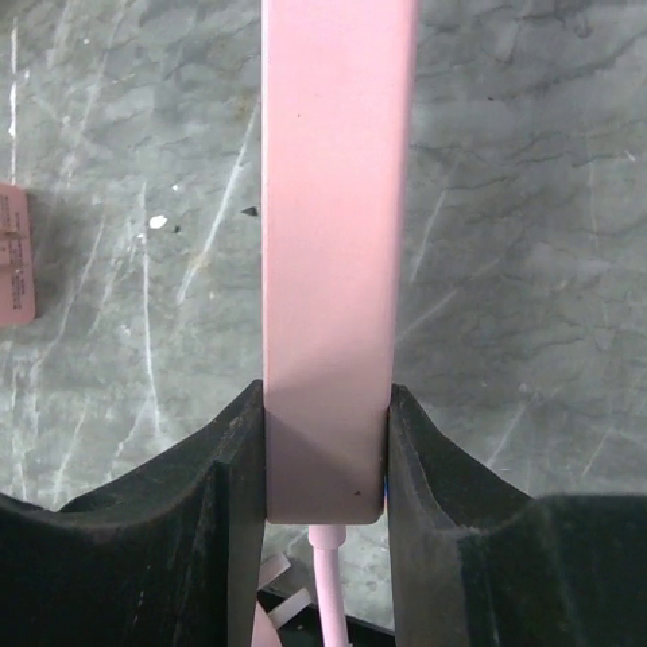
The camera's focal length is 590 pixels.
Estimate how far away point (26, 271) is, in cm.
25.4
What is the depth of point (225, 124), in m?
0.21
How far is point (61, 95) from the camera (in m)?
0.24
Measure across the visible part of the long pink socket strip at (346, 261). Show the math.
Real size ≈ 2.6 cm
Edge pixels: (264, 260), (398, 262)
Size in pixels = √((398 - 264)² + (262 - 260)²) = 134 px
